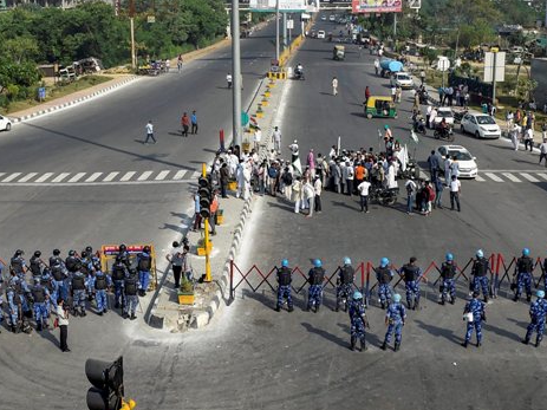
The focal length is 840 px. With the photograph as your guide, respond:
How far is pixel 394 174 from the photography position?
31452mm

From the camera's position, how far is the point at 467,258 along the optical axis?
24592 millimetres

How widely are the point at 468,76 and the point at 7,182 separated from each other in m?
44.1

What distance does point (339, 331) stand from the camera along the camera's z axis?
63.6 ft

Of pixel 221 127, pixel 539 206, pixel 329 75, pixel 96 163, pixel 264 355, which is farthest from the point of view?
pixel 329 75

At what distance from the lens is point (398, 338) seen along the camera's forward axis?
716 inches

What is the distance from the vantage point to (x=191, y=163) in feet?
132

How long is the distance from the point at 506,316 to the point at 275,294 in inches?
226

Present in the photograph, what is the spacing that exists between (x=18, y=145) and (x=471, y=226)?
2810 centimetres

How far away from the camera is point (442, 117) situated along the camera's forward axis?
4763 cm

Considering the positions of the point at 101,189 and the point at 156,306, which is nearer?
the point at 156,306

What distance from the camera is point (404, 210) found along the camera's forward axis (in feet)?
101

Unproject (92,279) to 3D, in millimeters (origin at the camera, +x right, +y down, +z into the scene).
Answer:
(-4479, 1847, 20819)

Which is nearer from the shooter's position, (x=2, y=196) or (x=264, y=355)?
(x=264, y=355)

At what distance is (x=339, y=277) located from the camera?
2032cm

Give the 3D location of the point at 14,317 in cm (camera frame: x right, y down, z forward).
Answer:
(-593, 257, 1922)

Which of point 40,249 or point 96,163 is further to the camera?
point 96,163

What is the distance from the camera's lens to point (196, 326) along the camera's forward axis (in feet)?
64.2

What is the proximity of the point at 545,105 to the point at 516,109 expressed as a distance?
196 cm

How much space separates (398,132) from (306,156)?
31.2 feet

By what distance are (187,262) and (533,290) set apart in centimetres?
925

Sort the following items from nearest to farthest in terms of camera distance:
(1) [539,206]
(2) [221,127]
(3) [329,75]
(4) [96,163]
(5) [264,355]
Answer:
(5) [264,355] < (1) [539,206] < (4) [96,163] < (2) [221,127] < (3) [329,75]

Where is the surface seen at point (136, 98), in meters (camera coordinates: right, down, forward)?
(-10.90, -8.43, 67.49)
